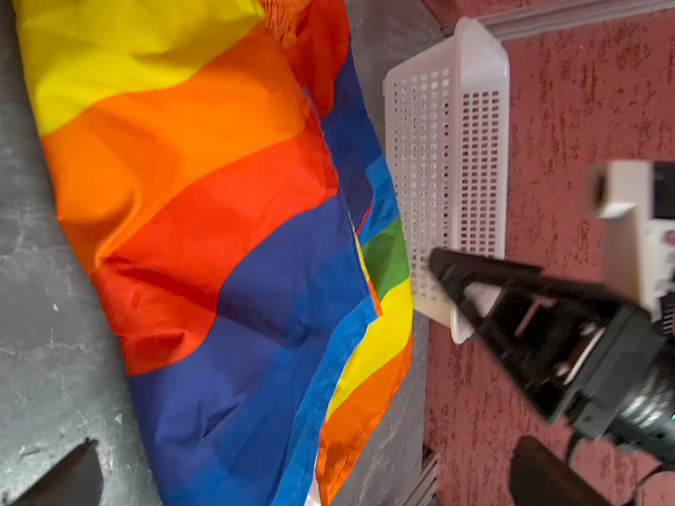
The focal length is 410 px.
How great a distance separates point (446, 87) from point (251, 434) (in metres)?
0.369

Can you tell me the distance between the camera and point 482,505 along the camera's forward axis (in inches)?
30.77

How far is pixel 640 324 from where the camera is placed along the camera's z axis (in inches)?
7.92

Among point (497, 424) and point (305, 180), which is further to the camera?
point (497, 424)

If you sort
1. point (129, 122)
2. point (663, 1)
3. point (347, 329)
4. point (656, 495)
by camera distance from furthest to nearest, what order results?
point (656, 495), point (663, 1), point (347, 329), point (129, 122)

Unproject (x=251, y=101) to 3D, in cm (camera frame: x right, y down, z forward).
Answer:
(-5.4, -8.8, 24.8)

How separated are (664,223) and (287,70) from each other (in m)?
0.238

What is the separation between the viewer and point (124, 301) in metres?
0.212

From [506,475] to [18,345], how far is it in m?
0.781

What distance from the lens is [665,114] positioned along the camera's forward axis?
24.53 inches

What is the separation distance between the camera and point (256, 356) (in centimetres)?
29.1

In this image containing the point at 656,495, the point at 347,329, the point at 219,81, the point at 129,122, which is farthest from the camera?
the point at 656,495

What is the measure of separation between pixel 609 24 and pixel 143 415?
789mm

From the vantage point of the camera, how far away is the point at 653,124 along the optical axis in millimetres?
631

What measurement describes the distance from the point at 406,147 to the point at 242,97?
298mm

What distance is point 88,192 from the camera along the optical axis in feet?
0.640

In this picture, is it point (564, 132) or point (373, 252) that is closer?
point (373, 252)

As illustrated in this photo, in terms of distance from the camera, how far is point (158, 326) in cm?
22.4

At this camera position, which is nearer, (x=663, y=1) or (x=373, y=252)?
(x=373, y=252)

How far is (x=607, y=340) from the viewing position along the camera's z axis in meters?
0.199

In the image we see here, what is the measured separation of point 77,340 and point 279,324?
0.468 ft

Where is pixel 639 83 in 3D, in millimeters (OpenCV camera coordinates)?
(444, -237, 636)

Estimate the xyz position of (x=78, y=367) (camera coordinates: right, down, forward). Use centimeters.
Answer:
(-14.8, 6.1, 22.8)
